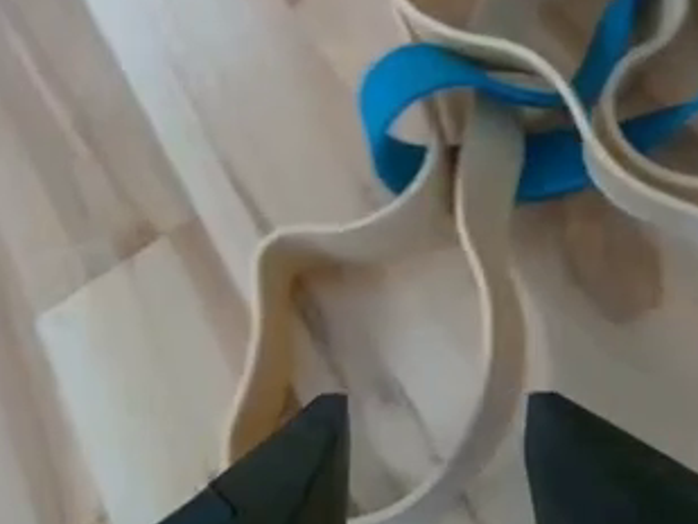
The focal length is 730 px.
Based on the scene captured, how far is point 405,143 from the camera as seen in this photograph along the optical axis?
142 mm

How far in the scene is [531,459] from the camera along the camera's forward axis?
0.100 metres

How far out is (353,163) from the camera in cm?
16.1

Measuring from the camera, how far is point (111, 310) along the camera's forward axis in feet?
0.527

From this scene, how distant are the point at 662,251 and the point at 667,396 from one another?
0.028m

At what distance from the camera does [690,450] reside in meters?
0.120

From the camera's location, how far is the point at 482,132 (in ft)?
0.455

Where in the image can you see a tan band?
(498, 306)

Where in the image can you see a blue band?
(556,168)

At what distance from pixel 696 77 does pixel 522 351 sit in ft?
0.206

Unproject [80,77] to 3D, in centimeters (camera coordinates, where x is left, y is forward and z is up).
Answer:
(6.9, 19.2, 4.7)

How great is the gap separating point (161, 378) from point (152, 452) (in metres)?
0.015

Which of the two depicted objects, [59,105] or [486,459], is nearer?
[486,459]

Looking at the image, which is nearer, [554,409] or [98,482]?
[554,409]

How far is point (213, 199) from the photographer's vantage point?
16.6 cm

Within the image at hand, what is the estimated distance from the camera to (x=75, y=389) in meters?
0.155

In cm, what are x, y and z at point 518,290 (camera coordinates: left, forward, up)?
(-3.2, 13.8, -0.5)

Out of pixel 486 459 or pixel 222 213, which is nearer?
pixel 486 459

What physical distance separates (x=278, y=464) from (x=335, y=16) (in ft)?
0.423
